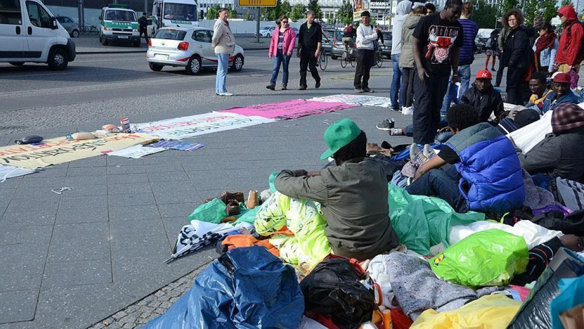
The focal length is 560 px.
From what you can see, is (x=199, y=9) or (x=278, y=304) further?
(x=199, y=9)

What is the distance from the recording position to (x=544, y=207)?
15.4ft

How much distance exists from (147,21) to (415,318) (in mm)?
34196

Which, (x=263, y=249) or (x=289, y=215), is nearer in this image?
(x=263, y=249)

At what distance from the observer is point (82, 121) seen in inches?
356

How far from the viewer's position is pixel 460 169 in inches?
184

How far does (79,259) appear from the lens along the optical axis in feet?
13.4

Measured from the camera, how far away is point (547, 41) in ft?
38.8

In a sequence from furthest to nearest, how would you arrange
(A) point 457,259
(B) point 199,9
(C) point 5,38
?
(B) point 199,9 > (C) point 5,38 > (A) point 457,259

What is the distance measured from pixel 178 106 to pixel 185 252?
23.5ft

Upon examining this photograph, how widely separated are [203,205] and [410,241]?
188cm

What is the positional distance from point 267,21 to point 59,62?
4163 centimetres

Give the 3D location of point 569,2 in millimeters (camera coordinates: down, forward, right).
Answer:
(-13607, 47156, 23303)

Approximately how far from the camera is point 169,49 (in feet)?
56.4

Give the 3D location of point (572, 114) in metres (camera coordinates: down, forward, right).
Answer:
(-0.43, 4.88, 2.43)

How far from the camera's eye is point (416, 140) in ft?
23.9

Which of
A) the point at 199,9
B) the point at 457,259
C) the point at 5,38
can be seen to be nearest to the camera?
the point at 457,259

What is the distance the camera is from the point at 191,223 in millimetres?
4652

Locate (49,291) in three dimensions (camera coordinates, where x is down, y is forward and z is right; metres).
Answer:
(0.82, 3.60, -1.55)

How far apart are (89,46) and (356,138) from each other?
89.9 feet

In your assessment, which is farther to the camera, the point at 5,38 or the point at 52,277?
the point at 5,38

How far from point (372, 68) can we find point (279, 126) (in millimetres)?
13732

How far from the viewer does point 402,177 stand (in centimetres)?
562
